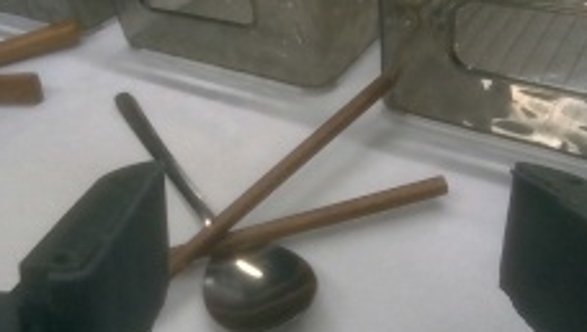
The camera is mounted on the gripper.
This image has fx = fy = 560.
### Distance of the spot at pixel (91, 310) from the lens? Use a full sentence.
The image puts the spot at pixel (91, 310) at a depth of 6.5 centimetres.

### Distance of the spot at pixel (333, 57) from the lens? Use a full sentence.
The image puts the spot at pixel (333, 57) at a depth of 27.3 centimetres.

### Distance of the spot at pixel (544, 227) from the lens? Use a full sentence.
The image puts the spot at pixel (544, 227) at a depth of 8.6 centimetres.

